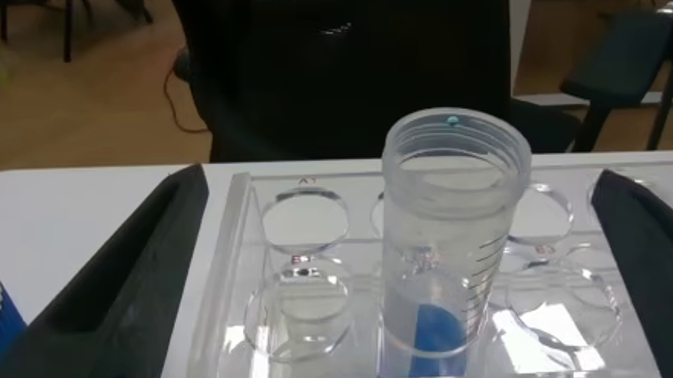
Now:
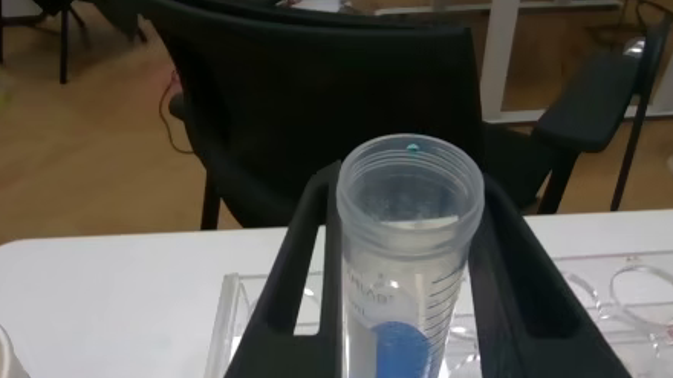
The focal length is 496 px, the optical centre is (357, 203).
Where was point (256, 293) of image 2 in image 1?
[268, 197]
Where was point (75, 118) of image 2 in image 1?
[79, 96]
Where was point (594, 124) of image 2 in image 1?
[627, 77]
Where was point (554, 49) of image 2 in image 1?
[567, 35]
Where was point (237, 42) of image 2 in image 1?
out of view
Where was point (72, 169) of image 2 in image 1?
[75, 146]
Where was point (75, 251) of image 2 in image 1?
[67, 181]
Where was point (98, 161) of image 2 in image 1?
[101, 138]
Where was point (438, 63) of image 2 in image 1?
out of view
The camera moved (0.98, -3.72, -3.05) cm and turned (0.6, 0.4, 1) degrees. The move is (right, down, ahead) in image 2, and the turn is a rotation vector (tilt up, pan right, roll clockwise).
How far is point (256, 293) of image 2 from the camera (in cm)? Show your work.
Same point in image 1: (268, 197)
Lens distortion: small
Without the rotation = (268, 197) rotated by (-0.6, -0.4, -1) degrees = (264, 204)
Shift in y = 204 - 293 = -89 px
Pixels from centre = 204 - 203 = 1 px
Depth = (focal length * move down - pixels from centre * move ahead) / shift = (496 * (-3.72) - 1 * (-3.05)) / (-89) = (-1845.12 - (-3.05)) / (-89) = -1842.07 / (-89) = 20.7 cm
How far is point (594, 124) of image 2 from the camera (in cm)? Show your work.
Same point in image 1: (627, 77)
Lens distortion: small
Without the rotation = (627, 77) rotated by (-0.6, -0.4, -1) degrees = (620, 78)
Shift in y = 78 - 124 = -46 px
Pixels from centre = 78 - 203 = -125 px
Depth = (focal length * move down - pixels from centre * move ahead) / shift = (496 * (-3.72) - (-125) * (-3.05)) / (-46) = (-1845.12 - 381.25) / (-46) = -2226.37 / (-46) = 48.4 cm
